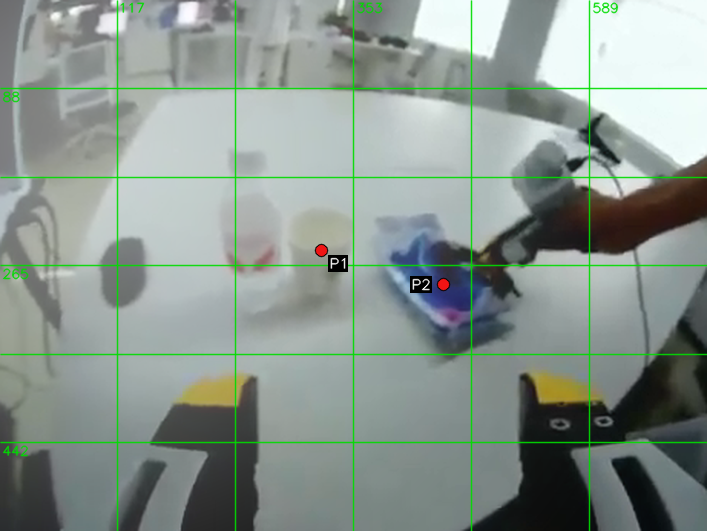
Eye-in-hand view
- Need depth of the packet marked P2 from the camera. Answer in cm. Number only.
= 37.8
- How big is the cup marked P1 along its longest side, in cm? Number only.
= 9.6
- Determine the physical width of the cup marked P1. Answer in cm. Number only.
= 5.6
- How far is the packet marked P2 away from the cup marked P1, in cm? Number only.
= 15.6
